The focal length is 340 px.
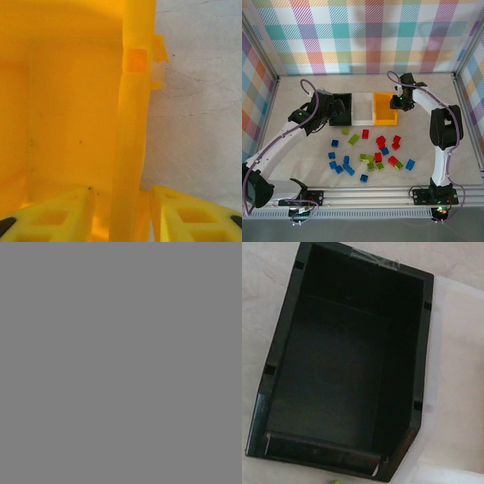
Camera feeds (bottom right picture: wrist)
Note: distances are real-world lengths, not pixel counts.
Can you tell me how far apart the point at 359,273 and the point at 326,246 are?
0.130 ft

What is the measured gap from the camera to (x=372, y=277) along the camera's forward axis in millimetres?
304

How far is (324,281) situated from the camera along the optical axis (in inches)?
12.59

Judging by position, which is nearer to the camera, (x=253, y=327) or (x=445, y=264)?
(x=253, y=327)

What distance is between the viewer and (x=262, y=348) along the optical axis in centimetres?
31.6

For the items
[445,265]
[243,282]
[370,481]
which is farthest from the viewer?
[445,265]

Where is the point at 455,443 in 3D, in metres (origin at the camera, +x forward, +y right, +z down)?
(0.344, 0.093, 0.081)

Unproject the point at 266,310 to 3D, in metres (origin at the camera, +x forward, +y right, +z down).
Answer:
(0.329, -0.094, -0.051)

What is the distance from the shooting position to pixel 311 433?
0.989ft

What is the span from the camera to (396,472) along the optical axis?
27.4 cm

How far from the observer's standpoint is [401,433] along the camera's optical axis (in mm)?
262

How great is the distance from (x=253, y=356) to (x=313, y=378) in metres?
0.06

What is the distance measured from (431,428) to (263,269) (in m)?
0.23

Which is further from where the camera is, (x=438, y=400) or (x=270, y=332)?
(x=438, y=400)

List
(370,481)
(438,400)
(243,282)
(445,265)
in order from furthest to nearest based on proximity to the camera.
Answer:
(445,265), (438,400), (243,282), (370,481)

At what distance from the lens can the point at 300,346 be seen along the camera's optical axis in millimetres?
325

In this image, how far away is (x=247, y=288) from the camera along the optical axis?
0.33 metres

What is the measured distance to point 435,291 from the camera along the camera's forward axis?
0.30 metres

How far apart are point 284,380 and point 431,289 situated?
0.15m

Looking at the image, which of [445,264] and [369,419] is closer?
[369,419]

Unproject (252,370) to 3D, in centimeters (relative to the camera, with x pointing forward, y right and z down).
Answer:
(30.7, -10.1, 0.7)

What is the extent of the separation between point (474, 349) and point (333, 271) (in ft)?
0.62

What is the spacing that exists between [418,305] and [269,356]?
0.14 m
